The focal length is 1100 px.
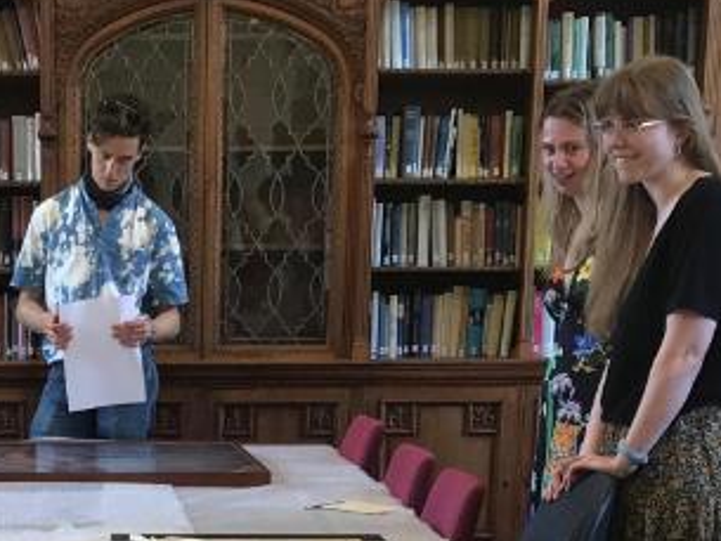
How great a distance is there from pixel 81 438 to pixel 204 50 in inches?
52.0

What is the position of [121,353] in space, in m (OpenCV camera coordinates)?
(-0.61, 0.21, 2.76)

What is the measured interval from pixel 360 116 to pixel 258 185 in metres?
0.38

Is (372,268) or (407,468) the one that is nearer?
(407,468)

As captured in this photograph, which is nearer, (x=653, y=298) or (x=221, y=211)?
(x=653, y=298)

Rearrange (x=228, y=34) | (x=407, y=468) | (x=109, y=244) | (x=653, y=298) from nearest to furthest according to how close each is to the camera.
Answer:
1. (x=653, y=298)
2. (x=407, y=468)
3. (x=109, y=244)
4. (x=228, y=34)

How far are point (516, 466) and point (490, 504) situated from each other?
0.50 feet

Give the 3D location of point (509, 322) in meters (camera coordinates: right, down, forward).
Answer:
(0.46, 0.17, 3.93)

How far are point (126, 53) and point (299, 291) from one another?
0.97 meters

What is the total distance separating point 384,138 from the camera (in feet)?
12.3

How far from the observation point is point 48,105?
3.29 meters

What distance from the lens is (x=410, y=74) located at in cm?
374

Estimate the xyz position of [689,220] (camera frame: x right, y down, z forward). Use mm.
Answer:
(475, -76, 1886)

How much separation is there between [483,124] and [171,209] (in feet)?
3.47

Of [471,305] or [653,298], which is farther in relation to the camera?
[471,305]

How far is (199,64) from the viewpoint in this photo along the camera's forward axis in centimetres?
344

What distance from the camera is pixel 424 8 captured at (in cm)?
370

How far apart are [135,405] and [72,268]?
0.41m

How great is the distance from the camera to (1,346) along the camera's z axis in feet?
11.5

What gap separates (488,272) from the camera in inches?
156

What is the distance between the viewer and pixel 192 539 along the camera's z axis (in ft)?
5.59

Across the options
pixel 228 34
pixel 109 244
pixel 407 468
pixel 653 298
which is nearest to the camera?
pixel 653 298

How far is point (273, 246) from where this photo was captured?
3.67 meters
